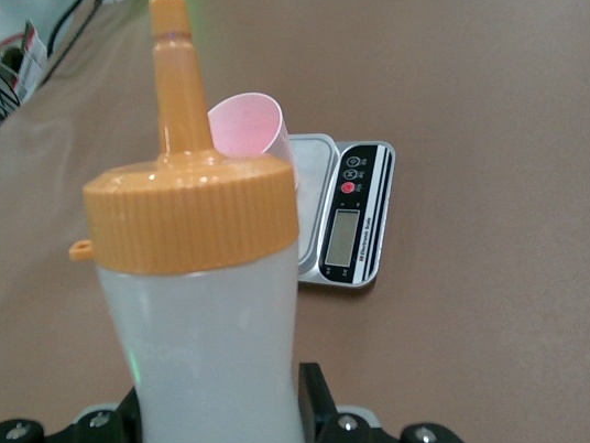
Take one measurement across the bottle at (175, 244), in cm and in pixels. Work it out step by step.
True span ≈ 5.4 cm
Opposite edges: (73, 248), (296, 240)
Span in the image = √((296 - 73)² + (248 - 240)²) = 223 px
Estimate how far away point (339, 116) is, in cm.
46.2
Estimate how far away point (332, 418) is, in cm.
11.6
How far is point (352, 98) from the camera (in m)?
0.465
